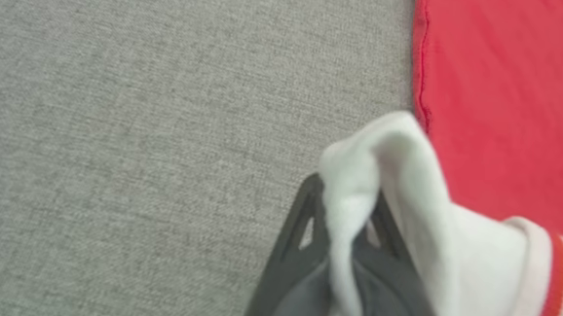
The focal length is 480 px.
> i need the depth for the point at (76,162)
I'd say 138 millimeters.
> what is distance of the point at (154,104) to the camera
It's roughly 155 millimeters from the lens.
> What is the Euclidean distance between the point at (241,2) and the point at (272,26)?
Approximately 18 millimeters.
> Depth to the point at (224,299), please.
Depth: 124 millimeters.
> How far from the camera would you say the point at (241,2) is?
About 196 millimeters.
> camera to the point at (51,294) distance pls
Close to 117 millimeters.
